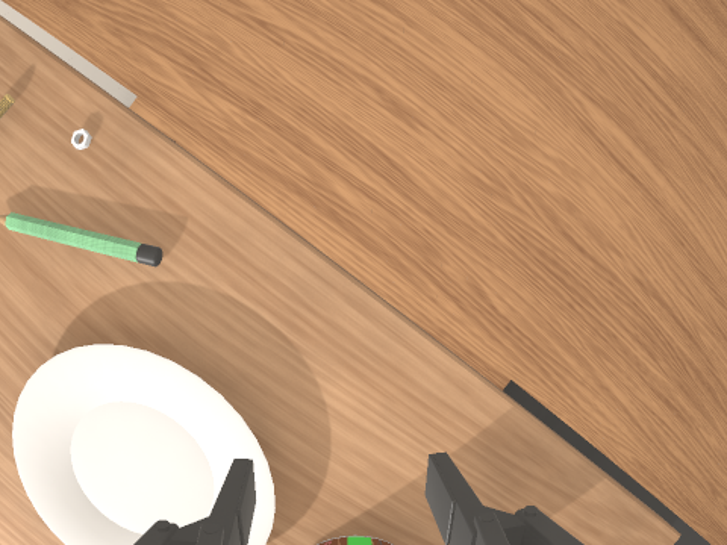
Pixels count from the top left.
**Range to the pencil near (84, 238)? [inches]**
7.7

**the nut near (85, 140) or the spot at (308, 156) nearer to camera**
nut near (85, 140)

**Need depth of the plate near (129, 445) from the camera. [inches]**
8.3

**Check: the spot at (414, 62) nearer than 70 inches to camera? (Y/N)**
Y.

